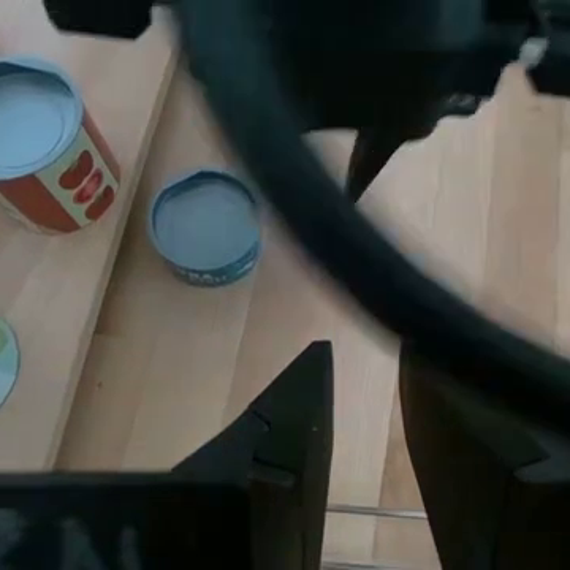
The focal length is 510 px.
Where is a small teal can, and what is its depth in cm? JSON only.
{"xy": [205, 212], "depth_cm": 29.6}
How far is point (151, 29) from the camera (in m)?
0.309
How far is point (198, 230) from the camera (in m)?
0.293
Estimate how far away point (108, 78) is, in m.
0.296
